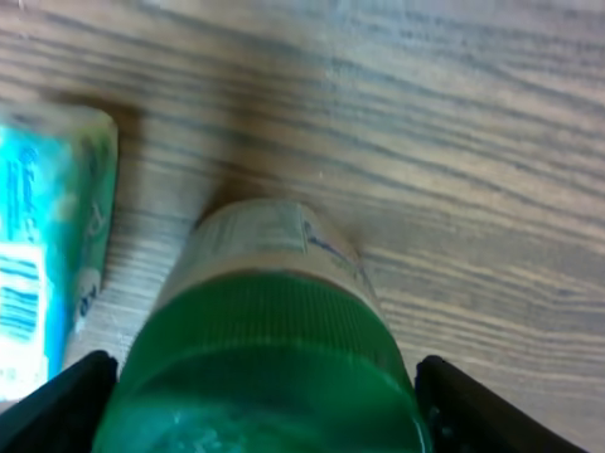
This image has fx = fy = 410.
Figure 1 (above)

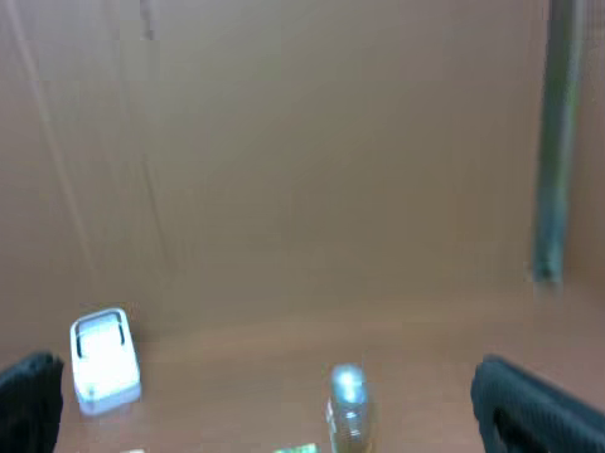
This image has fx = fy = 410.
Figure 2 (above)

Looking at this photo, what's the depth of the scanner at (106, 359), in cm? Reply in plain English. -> Estimated at 61.7cm.
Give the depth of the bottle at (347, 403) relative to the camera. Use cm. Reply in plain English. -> 35.4cm.
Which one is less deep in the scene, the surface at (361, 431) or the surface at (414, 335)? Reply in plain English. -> the surface at (361, 431)
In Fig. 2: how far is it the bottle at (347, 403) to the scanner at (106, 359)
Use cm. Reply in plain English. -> 43.6cm
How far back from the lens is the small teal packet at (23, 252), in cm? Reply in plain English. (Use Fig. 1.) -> The depth is 9.4cm.
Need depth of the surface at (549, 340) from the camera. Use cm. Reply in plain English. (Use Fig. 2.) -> Looks like 65.6cm.
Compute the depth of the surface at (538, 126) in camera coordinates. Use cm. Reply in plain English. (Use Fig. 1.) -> I'd estimate 14.3cm.
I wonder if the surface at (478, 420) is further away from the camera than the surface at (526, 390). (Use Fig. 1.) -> no
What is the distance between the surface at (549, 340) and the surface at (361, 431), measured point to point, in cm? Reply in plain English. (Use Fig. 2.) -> 45.1cm
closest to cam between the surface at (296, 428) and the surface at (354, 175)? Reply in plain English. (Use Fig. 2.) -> The surface at (296, 428), by the look of it.
